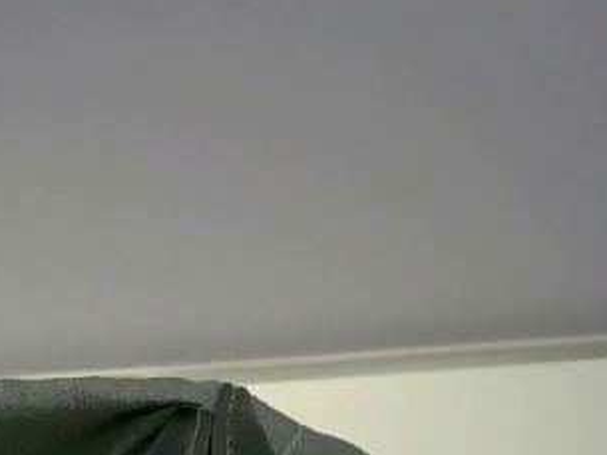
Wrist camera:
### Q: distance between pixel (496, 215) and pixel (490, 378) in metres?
0.16m.

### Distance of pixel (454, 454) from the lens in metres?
0.66m.

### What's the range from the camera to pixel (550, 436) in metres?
0.67m.

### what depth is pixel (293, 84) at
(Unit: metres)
0.58m.

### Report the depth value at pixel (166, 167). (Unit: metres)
0.62m.

